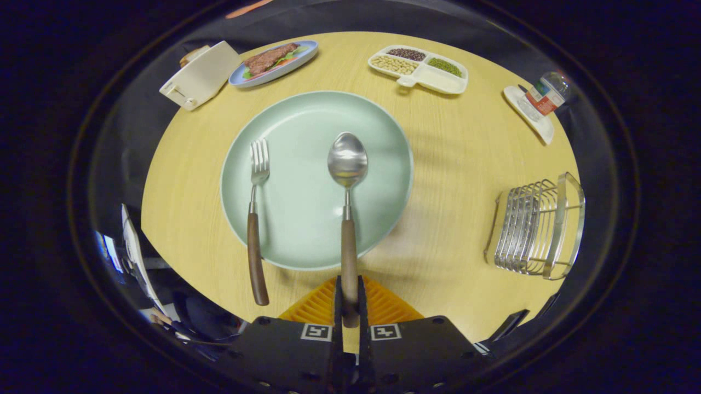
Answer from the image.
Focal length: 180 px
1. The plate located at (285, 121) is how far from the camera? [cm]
18.3
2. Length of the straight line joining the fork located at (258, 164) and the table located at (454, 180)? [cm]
21.9
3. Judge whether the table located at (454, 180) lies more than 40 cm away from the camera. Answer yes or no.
no
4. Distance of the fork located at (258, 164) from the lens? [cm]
17.7
